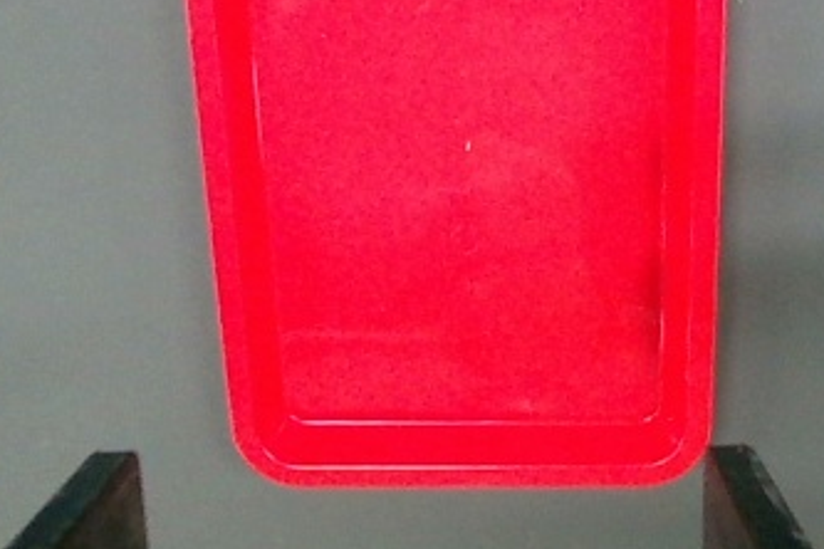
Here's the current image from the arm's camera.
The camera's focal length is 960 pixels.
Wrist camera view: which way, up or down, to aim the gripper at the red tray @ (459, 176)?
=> up
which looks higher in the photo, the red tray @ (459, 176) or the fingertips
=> the red tray @ (459, 176)
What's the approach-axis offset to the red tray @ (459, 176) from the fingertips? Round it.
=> 35 cm
